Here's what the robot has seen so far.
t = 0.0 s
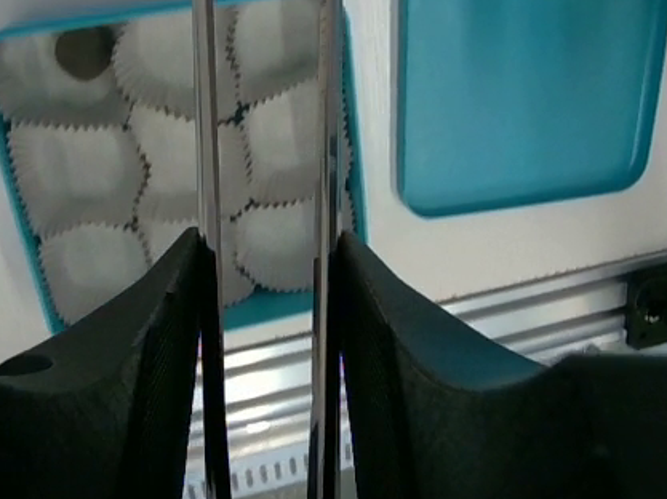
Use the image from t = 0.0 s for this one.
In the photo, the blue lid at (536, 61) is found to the right of the gripper.
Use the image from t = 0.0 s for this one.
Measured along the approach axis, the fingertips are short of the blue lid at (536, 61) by 23 cm.
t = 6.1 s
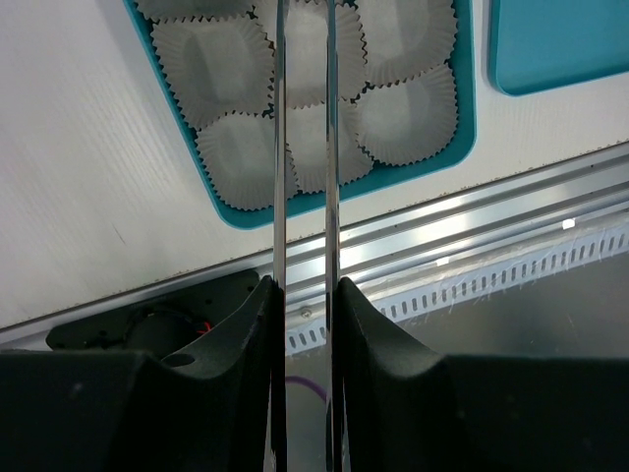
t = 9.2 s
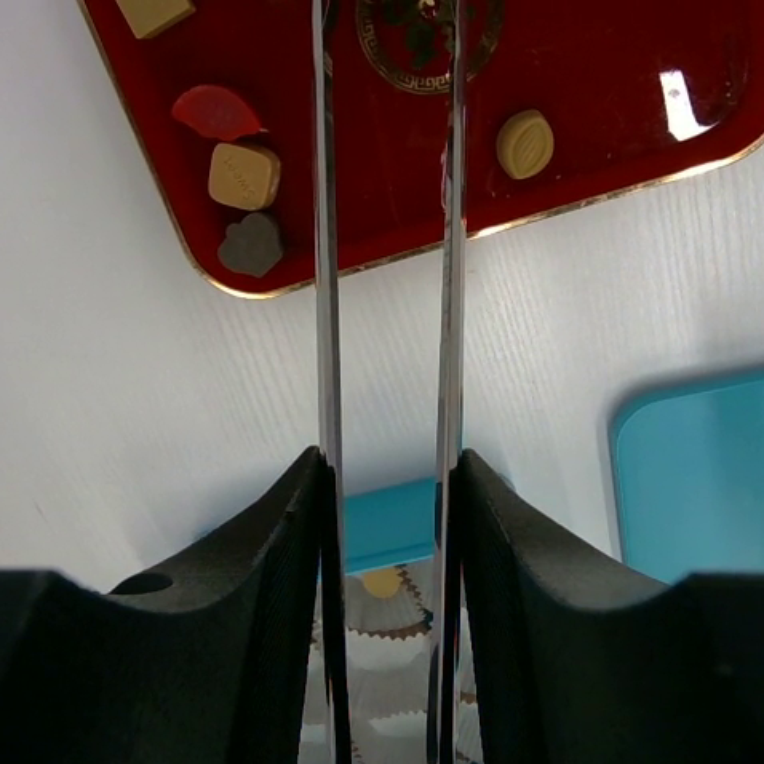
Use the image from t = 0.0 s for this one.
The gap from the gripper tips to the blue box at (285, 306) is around 24 cm.
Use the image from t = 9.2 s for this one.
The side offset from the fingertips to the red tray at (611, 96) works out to 8 cm to the right.
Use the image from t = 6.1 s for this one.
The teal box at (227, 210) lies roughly 14 cm from the fingertips.
